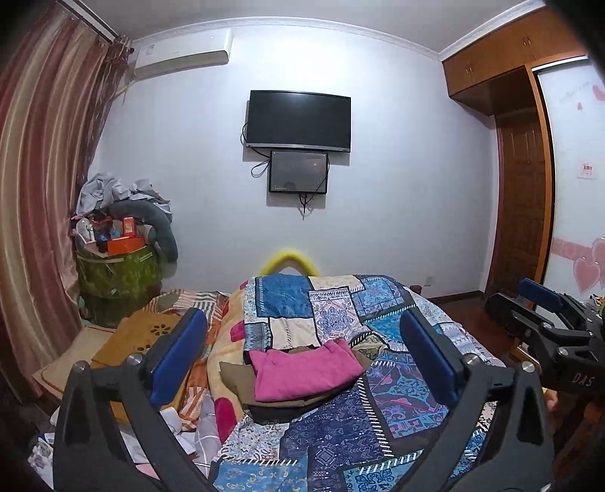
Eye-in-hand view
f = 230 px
When point x=315, y=67 and point x=448, y=324 are compared by camera distance, the farther is point x=315, y=67.
When point x=279, y=188 and point x=414, y=261 are compared by camera distance, the farther is point x=414, y=261.
The straight-line distance between point x=279, y=188 and point x=210, y=209 is 1.7 feet.
As far as I can tell, point x=410, y=152 is 5.4 feet from the camera.
The distance of point x=458, y=105 from point x=448, y=324 is about 7.1 feet.
The actual distance between point x=414, y=261 and point x=410, y=152 is close to 3.0 feet.
